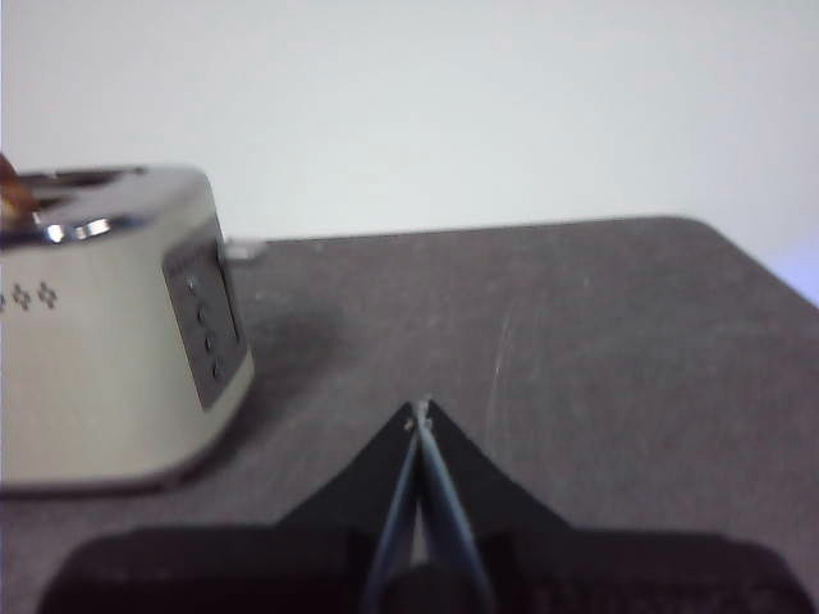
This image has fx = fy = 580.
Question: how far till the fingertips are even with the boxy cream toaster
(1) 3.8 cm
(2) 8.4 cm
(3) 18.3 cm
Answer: (3) 18.3 cm

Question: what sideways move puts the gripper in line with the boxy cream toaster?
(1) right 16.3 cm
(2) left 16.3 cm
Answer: (2) left 16.3 cm

